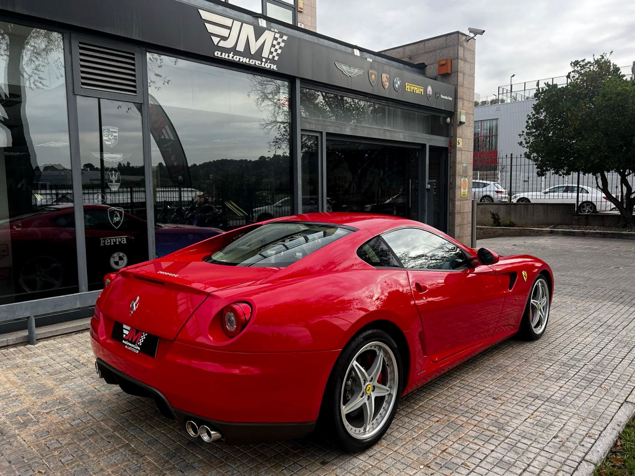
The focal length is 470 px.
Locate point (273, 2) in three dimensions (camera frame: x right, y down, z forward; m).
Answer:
(-1.08, -5.74, 11.42)

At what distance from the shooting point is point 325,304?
8.37 feet

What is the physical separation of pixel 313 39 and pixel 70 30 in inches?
165

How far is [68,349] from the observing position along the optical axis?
4.58 m

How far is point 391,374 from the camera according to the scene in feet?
9.67

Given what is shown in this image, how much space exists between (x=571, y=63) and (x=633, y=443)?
52.5 ft

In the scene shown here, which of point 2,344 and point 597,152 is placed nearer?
point 2,344

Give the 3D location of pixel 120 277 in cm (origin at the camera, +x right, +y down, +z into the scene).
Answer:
(-128, 26, 305)

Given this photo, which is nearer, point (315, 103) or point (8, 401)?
point (8, 401)

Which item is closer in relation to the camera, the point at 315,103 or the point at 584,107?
the point at 315,103

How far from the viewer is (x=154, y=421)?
312cm

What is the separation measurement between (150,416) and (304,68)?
6286 millimetres

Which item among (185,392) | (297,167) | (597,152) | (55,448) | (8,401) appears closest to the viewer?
(185,392)

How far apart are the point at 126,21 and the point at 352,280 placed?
4.76 m

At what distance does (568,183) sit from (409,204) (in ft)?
52.5

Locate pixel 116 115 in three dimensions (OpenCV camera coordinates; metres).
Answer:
(-2.47, -1.51, 5.77)

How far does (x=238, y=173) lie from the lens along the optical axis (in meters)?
7.27

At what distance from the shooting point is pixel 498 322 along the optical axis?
13.3 feet

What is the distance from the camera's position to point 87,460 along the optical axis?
268cm

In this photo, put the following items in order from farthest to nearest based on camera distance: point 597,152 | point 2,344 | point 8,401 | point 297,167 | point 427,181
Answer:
1. point 597,152
2. point 427,181
3. point 297,167
4. point 2,344
5. point 8,401

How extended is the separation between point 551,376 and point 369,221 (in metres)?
2.05

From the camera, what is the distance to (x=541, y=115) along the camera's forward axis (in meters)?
17.9

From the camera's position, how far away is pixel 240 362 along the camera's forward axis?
2.28 meters
